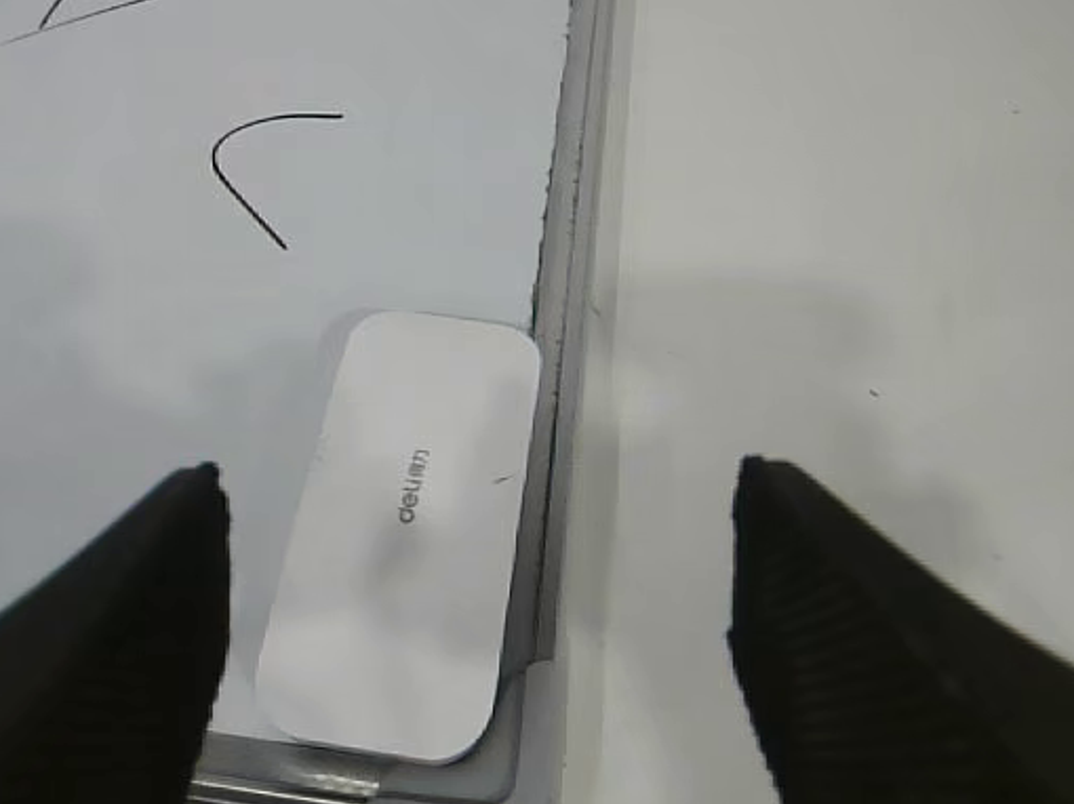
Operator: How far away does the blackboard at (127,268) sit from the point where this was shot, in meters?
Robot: 0.374 m.
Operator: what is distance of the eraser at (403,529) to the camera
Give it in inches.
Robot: 11.1 in.
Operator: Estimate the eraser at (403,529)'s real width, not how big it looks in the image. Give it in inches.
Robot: 2.4 in.
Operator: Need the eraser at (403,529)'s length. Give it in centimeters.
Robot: 13.1 cm.
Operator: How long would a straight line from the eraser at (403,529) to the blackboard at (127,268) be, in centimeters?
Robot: 16.0 cm.
